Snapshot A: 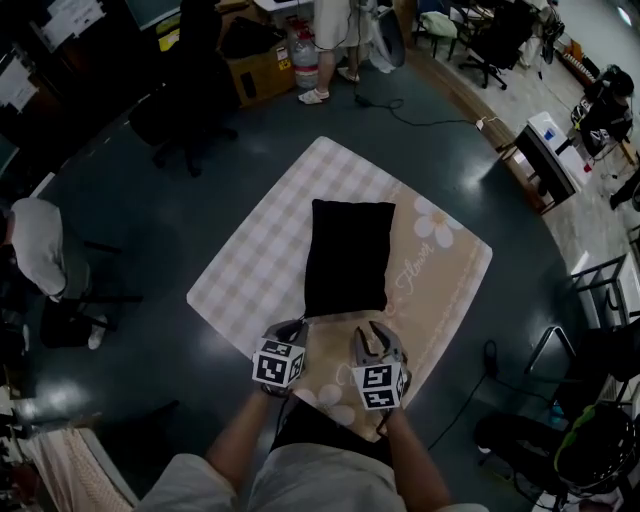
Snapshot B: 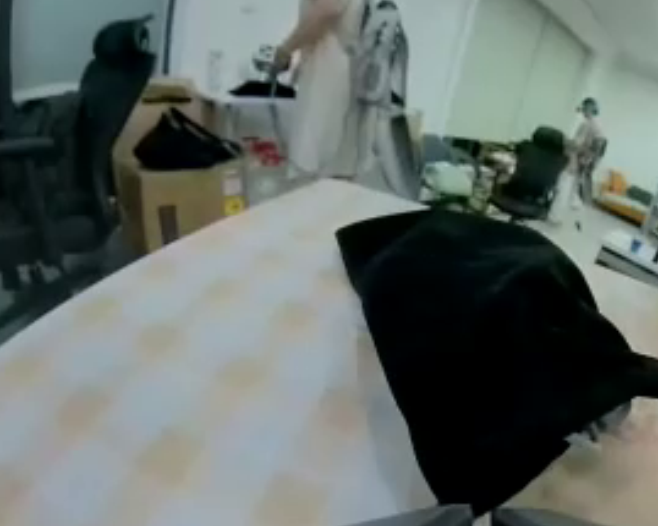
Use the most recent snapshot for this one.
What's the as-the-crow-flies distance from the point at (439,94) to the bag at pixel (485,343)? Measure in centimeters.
My estimate is 357.1 cm.
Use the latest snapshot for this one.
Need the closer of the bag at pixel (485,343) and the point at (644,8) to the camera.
The bag at pixel (485,343).
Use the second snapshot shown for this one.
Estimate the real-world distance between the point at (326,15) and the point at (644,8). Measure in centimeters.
About 397.9 cm, straight-line.
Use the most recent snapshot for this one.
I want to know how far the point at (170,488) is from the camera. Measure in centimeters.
Approximately 17.4 cm.
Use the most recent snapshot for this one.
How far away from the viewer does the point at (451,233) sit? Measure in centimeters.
28.9 cm or so.
